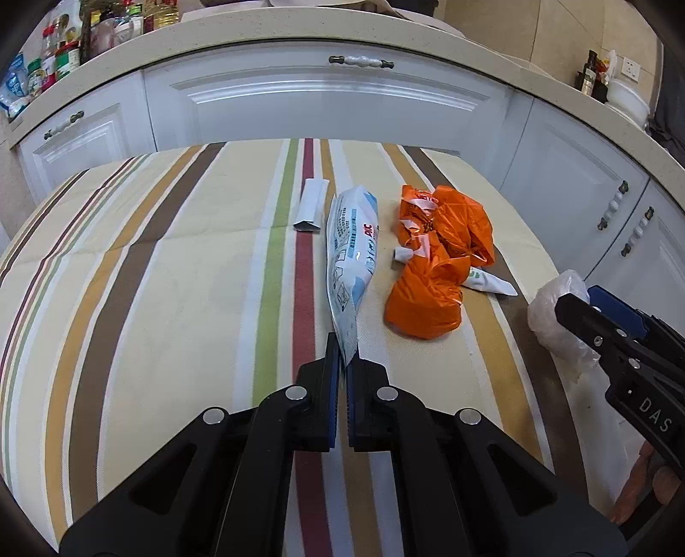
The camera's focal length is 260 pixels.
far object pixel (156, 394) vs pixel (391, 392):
pixel (156, 394)
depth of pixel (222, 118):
379 millimeters
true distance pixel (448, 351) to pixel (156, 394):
164 millimeters
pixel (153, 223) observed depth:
193 millimeters
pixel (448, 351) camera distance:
139 millimeters
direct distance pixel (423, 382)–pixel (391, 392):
56 millimeters
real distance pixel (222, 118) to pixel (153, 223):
305 millimeters
